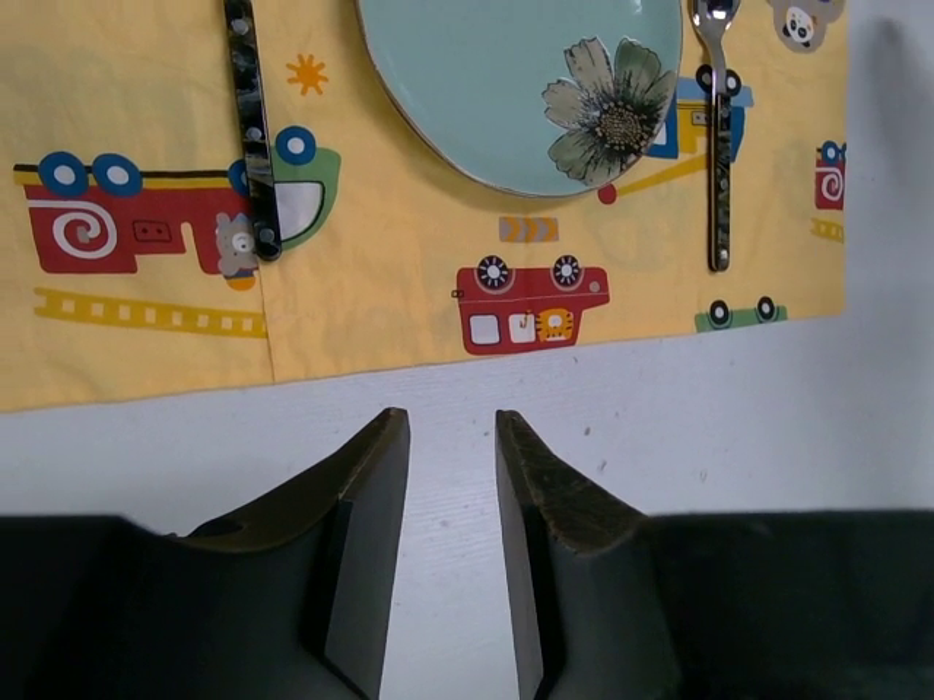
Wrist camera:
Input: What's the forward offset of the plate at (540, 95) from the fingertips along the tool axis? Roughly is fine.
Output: Measured along the approach axis, the fingertips are short of the plate by 23 cm.
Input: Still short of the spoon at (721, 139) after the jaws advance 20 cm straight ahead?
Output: Yep.
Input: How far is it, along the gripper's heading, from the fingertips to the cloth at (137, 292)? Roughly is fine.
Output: The approach depth from the fingertips to the cloth is about 10 cm.
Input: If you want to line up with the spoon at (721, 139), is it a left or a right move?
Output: Relative to my fingers, the spoon at (721, 139) is on my right.
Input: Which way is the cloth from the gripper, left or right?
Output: The cloth lies to the gripper's left.
